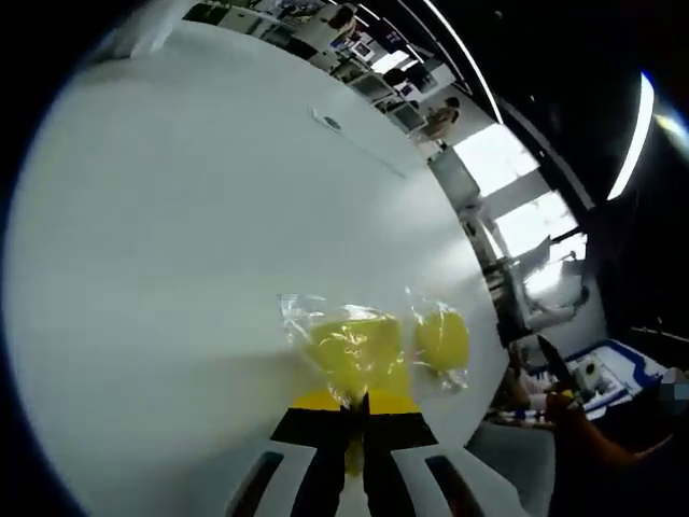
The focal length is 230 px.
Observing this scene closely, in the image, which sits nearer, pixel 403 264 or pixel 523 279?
pixel 403 264

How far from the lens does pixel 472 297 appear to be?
537mm

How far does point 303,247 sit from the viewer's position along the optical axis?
0.197 metres

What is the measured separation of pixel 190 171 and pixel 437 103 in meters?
6.160

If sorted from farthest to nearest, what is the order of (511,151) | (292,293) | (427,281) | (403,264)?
(511,151), (427,281), (403,264), (292,293)

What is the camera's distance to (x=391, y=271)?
11.34 inches

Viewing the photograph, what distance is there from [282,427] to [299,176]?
0.793 feet

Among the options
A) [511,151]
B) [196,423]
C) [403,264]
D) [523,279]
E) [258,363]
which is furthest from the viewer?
[511,151]

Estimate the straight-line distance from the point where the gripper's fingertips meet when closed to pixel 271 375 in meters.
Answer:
0.054

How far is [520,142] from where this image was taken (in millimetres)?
3180

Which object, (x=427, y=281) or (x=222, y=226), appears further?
(x=427, y=281)

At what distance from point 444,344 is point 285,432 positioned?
0.718 ft

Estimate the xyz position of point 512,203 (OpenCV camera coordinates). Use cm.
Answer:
(302.1, -144.8, 345.1)

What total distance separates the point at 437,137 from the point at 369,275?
336.8cm

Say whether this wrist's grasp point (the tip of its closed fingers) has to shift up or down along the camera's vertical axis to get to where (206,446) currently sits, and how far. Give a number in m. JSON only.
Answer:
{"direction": "down", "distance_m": 0.043}

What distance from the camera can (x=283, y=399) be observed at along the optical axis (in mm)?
129

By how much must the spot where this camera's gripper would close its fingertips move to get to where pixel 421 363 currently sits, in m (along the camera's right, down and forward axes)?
(0.082, 0.053, 0.132)

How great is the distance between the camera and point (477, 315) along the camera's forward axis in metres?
0.523

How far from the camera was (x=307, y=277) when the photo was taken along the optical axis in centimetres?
18.7

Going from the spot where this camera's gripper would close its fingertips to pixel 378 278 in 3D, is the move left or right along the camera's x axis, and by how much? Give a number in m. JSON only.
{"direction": "right", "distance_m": 0.028}

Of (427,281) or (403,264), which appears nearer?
(403,264)

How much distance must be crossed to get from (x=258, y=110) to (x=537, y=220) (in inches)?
181.15

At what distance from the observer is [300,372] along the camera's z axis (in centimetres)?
14.7

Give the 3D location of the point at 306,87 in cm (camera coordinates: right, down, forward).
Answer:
(-11.6, -44.4, 38.3)

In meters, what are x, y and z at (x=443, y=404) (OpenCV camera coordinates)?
(0.116, 0.168, 0.255)

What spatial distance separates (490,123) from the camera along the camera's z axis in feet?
11.716

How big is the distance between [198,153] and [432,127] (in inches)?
131.92
